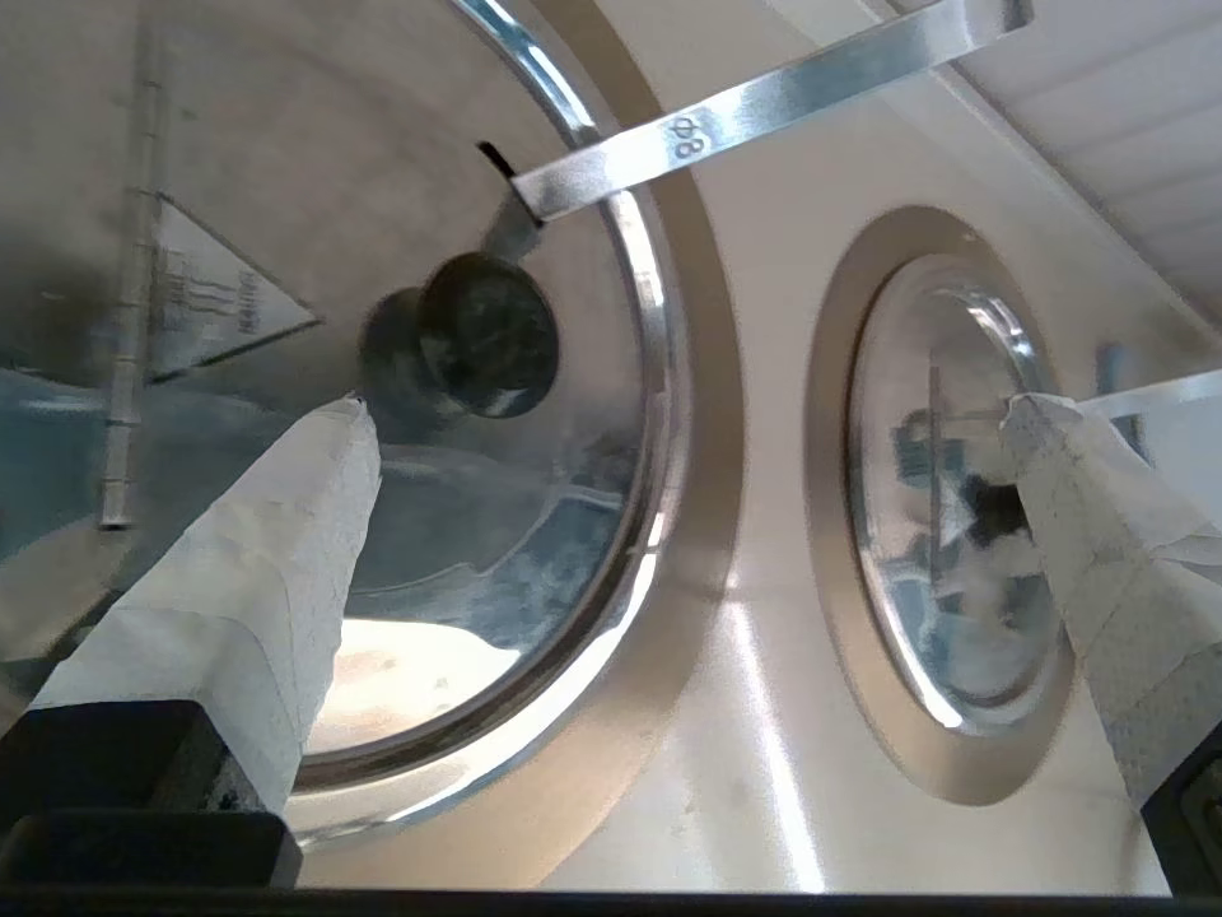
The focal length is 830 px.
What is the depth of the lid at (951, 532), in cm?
42.4
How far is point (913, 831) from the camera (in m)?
0.365
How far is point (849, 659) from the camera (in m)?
0.345
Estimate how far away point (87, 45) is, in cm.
18.4
